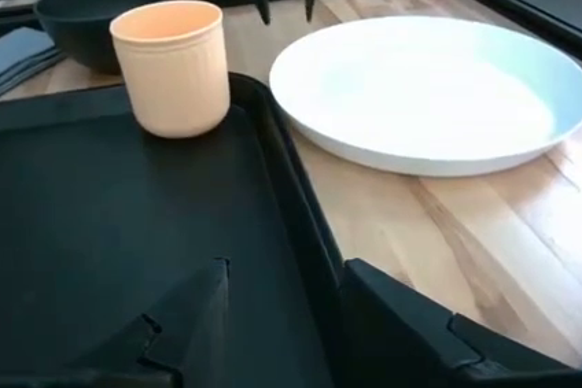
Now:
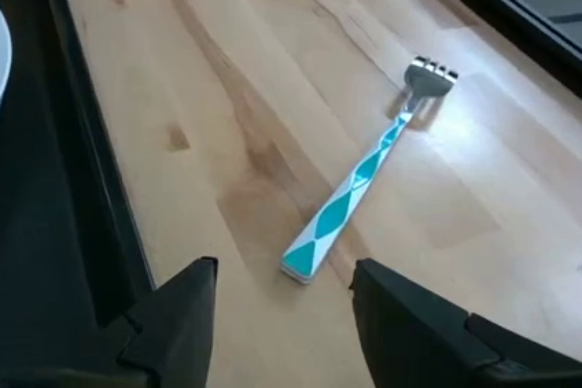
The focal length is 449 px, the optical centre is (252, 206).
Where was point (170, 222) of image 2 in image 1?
hidden
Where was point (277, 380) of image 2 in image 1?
out of view
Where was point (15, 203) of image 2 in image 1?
[274, 346]
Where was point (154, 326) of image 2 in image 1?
on the gripper
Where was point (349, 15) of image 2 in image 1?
[560, 152]
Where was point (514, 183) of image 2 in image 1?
out of view
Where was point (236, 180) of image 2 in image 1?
hidden
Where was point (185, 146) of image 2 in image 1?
hidden
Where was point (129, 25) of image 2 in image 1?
[346, 172]
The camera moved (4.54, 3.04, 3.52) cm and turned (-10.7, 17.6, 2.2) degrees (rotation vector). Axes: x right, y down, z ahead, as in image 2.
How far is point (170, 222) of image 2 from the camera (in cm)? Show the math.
Same point in image 1: hidden, so can't triangulate
Depth by eye ~ 19.9 cm
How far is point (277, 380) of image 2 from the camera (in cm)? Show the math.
Same point in image 1: out of view, so can't triangulate
Depth by eye ~ 16.2 cm
